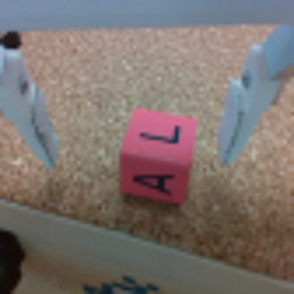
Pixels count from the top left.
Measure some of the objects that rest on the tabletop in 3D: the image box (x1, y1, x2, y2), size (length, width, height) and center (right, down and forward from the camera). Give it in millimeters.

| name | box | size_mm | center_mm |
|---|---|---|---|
| pink letter cube | [119, 108, 196, 203] | [36, 34, 37] | [6, 7, 201] |

